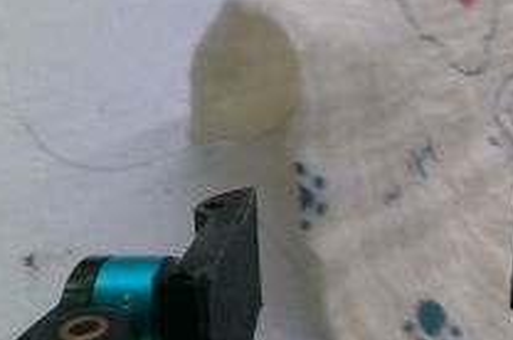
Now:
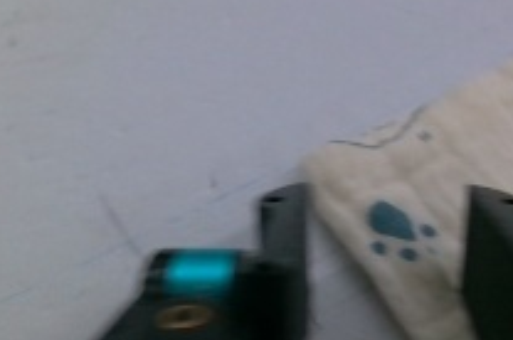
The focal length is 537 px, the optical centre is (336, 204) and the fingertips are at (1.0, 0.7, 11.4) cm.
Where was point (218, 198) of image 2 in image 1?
[103, 120]
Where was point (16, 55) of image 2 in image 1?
out of view
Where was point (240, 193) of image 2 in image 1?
[120, 118]
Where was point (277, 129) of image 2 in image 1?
[148, 80]
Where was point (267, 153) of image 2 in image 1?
[140, 95]
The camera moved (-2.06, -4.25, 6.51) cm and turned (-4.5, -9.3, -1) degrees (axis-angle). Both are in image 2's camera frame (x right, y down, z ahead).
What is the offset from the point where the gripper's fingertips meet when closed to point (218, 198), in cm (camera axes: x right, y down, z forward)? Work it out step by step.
Match in image 1: (103, 120)
Lens distortion: small
Corrected for the turn = (103, 120) rotated by (4.5, 9.3, 1) degrees = (200, 79)
Shift in y = 79 − 198 = -119 px
Pixels from centre = 79 − 204 = -125 px
Depth = (focal length × move down − pixels from centre × move ahead) / shift = (537 × (-4.25) − (-125) × 6.51) / (-119) = (-2282.25 − (-813.75)) / (-119) = -1468.5 / (-119) = 12.3 cm
Right of the camera = (x − centre x) × depth / focal length = (218 − 336) × 12.3 / 537 = -2.7 cm
Down from the camera = (y − centre y) × depth / focal length = (198 − 204) × 12.3 / 537 = -0.1 cm
From the fingertips = (right, down, depth) − fingertips = (-2.7, -0.1, 12.3) − (1.0, 0.7, 11.4) = (-3.7, -0.8, 0.9) cm
Is that point where the fingertips would close? maybe
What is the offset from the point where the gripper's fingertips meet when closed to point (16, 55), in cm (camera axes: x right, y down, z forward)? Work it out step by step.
Match in image 1: out of view, so can't triangulate
Depth by eye ≈ 14.0 cm
Right of the camera = (x − centre x) × depth / focal length = (16 − 336) × 14.0 / 537 = -8.3 cm
Down from the camera = (y − centre y) × depth / focal length = (55 − 204) × 14.0 / 537 = -3.9 cm
From the fingertips = (right, down, depth) − fingertips = (-8.3, -3.9, 14.0) − (1.0, 0.7, 11.4) = (-9.3, -4.6, 2.6) cm
Is that point where the fingertips would close? no
